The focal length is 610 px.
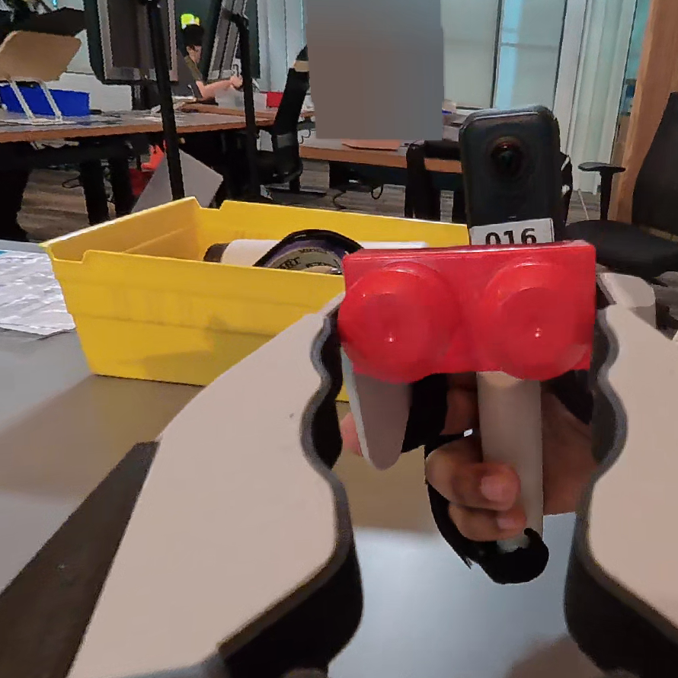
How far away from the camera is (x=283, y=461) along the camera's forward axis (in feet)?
0.296

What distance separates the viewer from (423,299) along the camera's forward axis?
142 mm

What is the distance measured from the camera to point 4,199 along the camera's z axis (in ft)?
10.955

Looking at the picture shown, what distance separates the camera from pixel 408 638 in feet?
0.863

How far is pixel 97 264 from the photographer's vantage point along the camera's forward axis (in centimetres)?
46.7

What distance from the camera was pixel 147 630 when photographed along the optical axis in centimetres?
7.0

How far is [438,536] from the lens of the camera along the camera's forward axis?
0.324 metres
